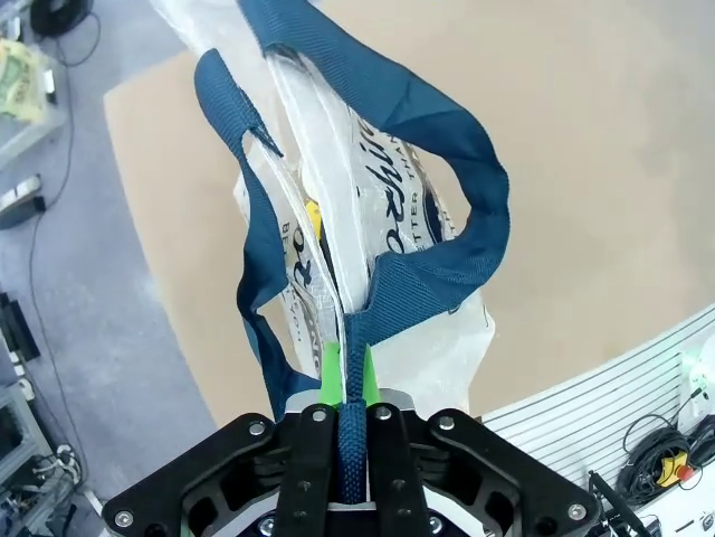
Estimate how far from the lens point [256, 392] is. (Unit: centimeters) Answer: About 52.5cm.
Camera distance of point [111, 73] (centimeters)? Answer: Close to 124.8cm.
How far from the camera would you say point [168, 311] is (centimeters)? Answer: It's about 49.9cm away.
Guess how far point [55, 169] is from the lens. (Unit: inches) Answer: Approximately 52.1in.
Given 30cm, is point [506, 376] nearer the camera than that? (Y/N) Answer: N.
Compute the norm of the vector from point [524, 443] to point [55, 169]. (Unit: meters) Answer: ~1.878m
